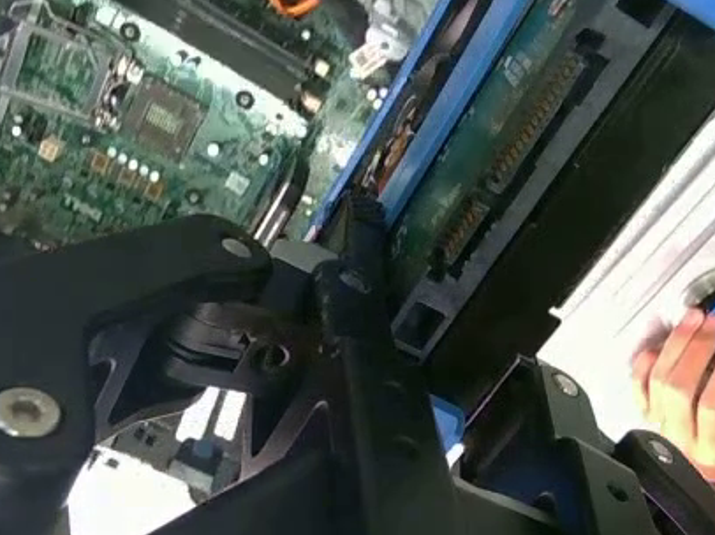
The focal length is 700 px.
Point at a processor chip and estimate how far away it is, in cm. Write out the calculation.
Pixel: (164, 117)
Edge pixels: (130, 104), (193, 135)
Apparent span = √((193 − 130)² + (135 − 104)²) = 70 px
Actual span ≈ 4.1 cm
Distance from the camera = focal length × actual span ÷ apparent span = 700 × 4.1 ÷ 70 = 41.0 cm
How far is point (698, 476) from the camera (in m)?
0.113
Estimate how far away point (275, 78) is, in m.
0.409
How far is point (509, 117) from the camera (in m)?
0.115
